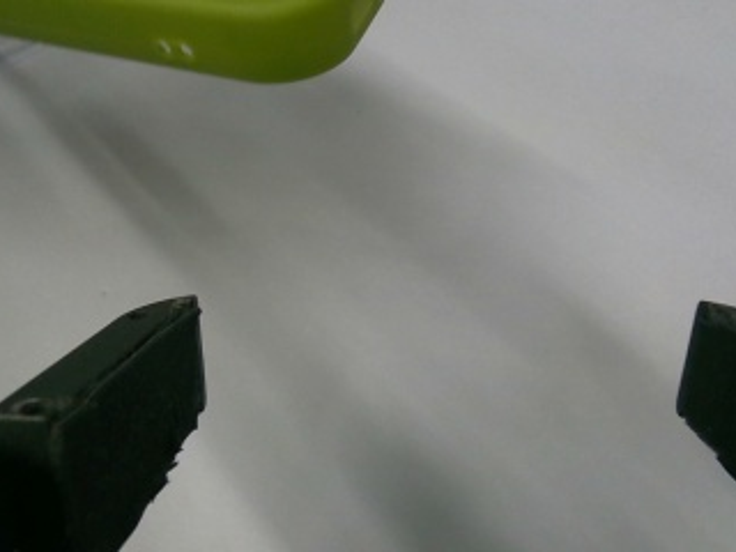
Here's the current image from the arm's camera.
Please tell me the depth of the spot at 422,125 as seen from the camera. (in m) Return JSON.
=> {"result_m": 0.217}
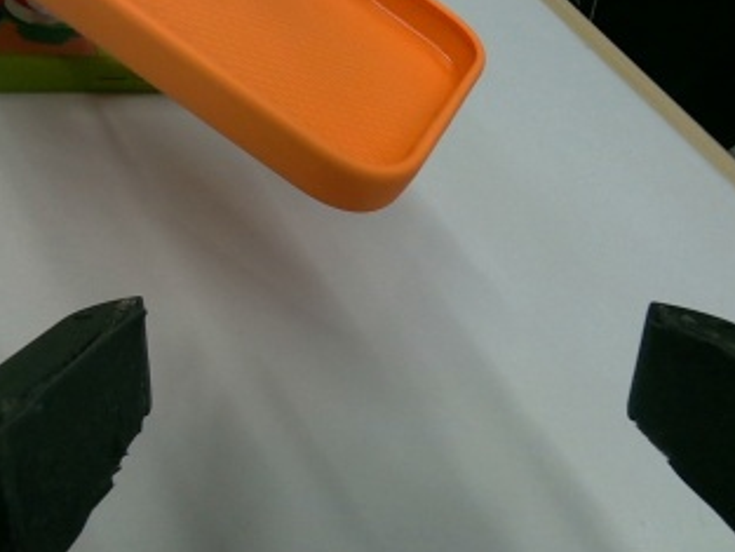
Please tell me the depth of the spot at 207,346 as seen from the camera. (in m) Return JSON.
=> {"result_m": 0.146}
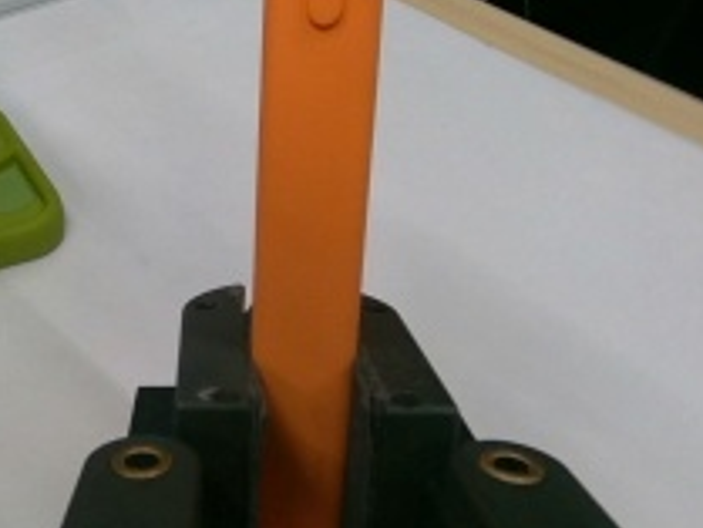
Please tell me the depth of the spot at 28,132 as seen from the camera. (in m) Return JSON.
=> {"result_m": 0.260}
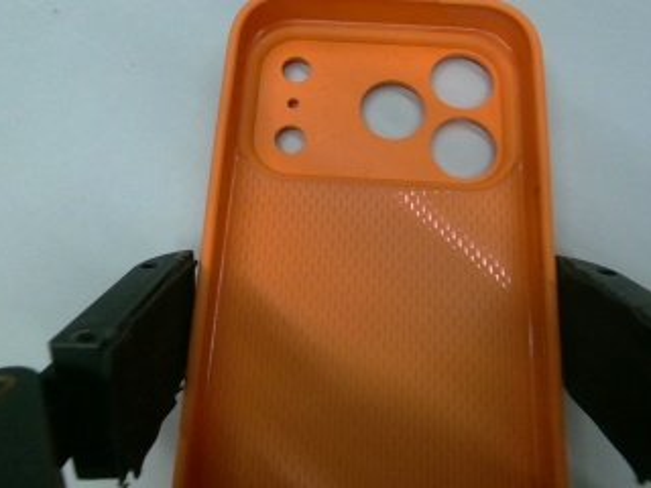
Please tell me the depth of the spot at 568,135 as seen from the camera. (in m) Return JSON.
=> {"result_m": 0.113}
